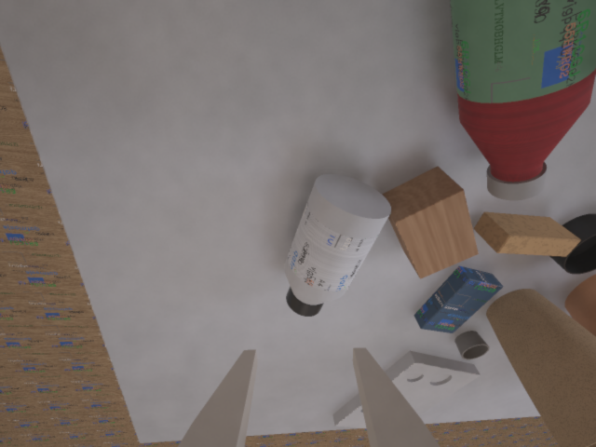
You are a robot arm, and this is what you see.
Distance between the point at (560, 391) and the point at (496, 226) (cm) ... 14
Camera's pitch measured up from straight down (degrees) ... 37
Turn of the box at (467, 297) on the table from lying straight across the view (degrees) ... 69
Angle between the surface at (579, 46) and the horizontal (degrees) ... 7
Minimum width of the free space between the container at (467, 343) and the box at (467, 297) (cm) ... 4
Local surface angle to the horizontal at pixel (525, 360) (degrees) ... 83
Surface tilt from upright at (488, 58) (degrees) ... 29
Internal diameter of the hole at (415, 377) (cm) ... 2
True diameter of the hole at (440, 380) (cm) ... 3
